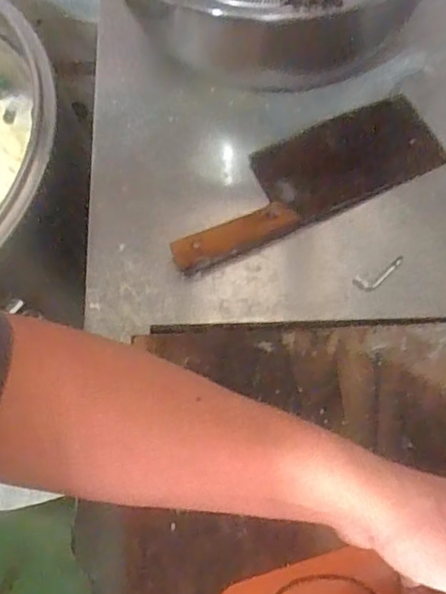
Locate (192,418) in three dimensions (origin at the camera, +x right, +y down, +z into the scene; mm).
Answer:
(-16, 65, 295)

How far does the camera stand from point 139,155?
0.57 m

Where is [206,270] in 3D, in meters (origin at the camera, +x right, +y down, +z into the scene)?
(-0.015, -0.024, 0.518)

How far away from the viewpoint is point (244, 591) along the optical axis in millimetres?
386

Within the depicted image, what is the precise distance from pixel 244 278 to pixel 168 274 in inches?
2.74

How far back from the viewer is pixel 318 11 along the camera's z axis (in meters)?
0.43

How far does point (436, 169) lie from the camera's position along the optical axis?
53.2 cm

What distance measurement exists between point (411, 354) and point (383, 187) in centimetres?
17.4

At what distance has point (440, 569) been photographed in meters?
0.27

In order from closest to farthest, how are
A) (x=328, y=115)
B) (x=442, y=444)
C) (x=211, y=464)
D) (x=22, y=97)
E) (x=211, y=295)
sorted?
(x=211, y=464) → (x=442, y=444) → (x=211, y=295) → (x=328, y=115) → (x=22, y=97)

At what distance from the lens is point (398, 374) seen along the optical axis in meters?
0.44

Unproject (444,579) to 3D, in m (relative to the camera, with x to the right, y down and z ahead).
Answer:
(0.113, 0.144, 0.274)

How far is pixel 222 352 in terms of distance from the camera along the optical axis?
1.503ft

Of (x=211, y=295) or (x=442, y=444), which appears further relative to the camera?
(x=211, y=295)

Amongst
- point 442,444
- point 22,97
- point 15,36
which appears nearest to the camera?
point 442,444

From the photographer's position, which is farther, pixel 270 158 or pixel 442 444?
pixel 270 158

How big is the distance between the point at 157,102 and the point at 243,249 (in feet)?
0.61

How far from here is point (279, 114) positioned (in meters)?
0.56

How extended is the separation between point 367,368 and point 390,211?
16.7 cm

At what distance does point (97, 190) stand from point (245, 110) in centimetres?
16.9

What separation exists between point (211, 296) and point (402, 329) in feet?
0.55

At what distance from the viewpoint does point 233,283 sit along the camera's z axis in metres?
0.51
